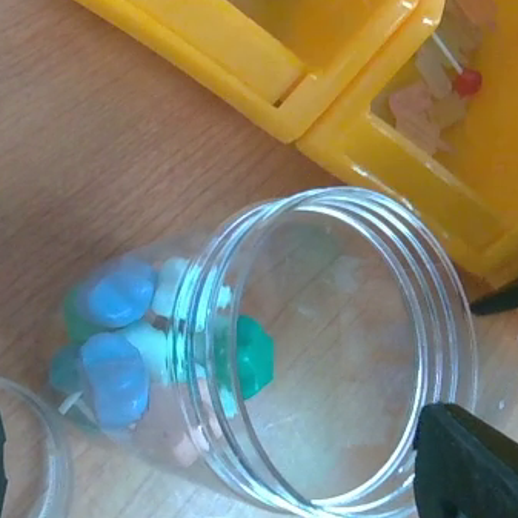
[INFO] in-plane offset from the gripper's centerline to the yellow plastic bins at (182, 16): left by 0.010 m / up by 0.050 m
[INFO] the small pastel candies at (117, 369) offset left or right of the fingertips: left by 0.023 m
[INFO] remaining fingertip advance to the small pastel candies at (117, 369): 0.050 m
